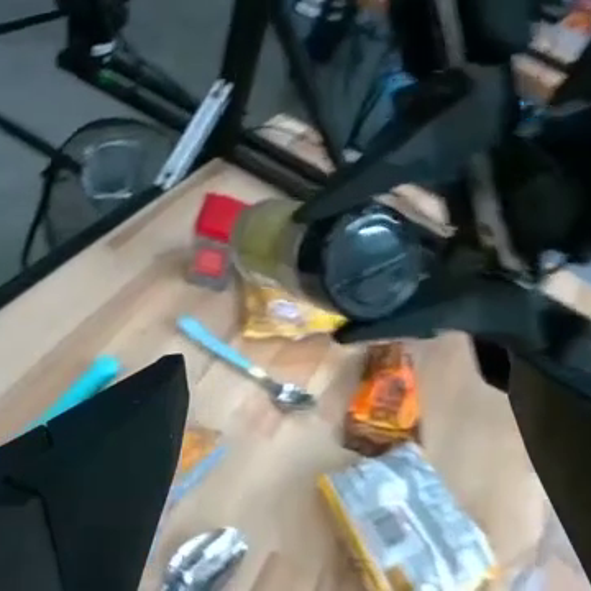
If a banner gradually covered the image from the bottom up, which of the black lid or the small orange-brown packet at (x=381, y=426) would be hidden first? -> the small orange-brown packet
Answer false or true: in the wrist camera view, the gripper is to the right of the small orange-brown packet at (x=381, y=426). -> false
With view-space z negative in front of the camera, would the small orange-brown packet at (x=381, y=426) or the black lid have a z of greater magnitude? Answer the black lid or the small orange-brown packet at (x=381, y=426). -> the small orange-brown packet
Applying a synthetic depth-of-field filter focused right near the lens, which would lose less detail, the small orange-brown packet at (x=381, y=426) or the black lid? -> the black lid
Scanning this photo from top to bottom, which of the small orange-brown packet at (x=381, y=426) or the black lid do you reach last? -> the small orange-brown packet
